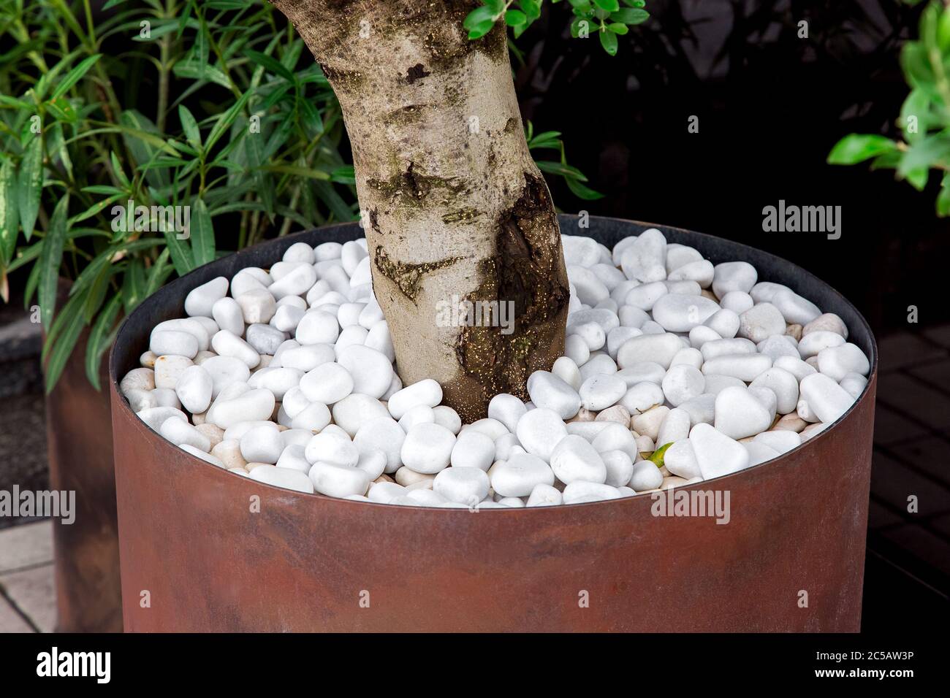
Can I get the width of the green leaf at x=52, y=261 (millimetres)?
About 21 millimetres.

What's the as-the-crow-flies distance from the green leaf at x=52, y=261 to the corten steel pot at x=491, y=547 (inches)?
About 29.7 inches.

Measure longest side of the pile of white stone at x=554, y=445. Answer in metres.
About 0.604 metres.

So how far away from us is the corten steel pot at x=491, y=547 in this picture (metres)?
About 1.159 metres.

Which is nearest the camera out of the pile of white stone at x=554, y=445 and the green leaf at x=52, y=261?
The pile of white stone.

